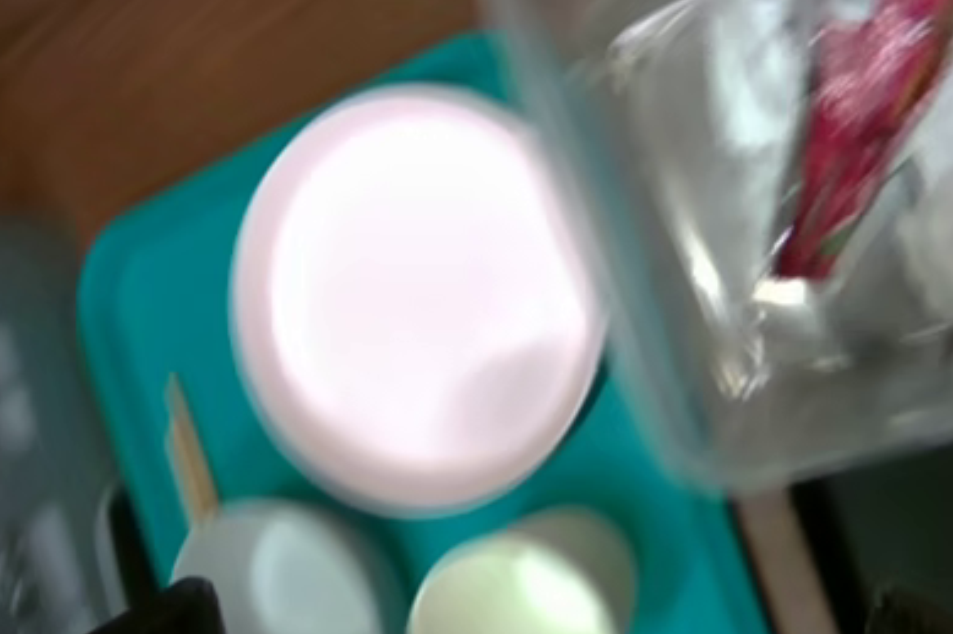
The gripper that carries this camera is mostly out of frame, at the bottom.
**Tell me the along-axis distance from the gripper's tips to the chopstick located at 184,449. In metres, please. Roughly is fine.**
That'd be 0.29 m.

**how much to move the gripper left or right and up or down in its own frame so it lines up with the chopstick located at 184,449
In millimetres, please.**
Shift 194 mm to the left and 161 mm down.

